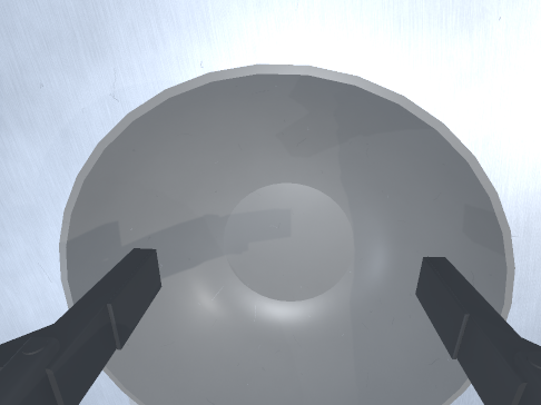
depth of the bowl at [286, 256]
In cm, please. No need to be exact. Don't use digits.
Answer:
twenty centimetres
Relative to the camera, is the spot at pixel [397, 151] farther off than the spot at pixel [352, 292]? Write 1 for yes and 0 for no.
Answer:
0
In terms of distance from the camera, does the spot at pixel [197, 106] exceed the spot at pixel [193, 239]? Write 1 for yes and 0 for no.
Answer:
0
what is distance of the spot at pixel [377, 219] to the camera
In cm, please. No need to be exact. Don't use digits.
Answer:
eighteen centimetres
What distance separates the spot at pixel [242, 363] from the camera, in cm? No need to be exact. Don't use digits.
Answer:
twenty centimetres
